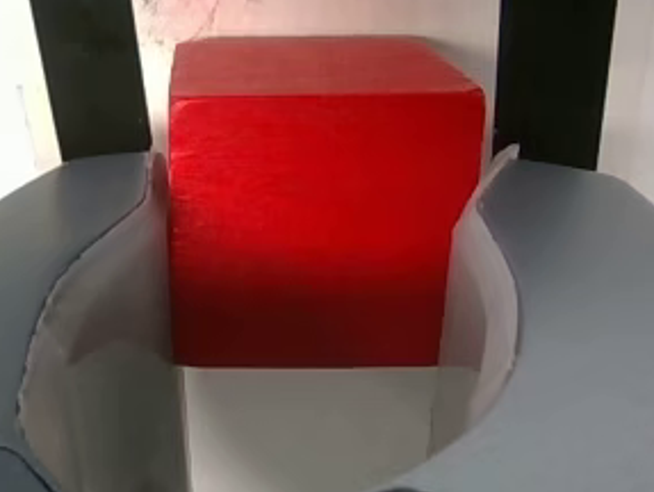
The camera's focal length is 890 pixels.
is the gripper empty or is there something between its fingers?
something's between them
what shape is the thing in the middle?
a cube-like block
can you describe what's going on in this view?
a red block sits between two grey gripper fingers that have pale, translucent-looking inner edges. behind it is a whitish surface with a dark vertical strip on each side.
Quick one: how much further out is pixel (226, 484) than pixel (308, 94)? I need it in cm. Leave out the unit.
9.9
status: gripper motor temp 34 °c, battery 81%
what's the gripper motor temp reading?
34 °c
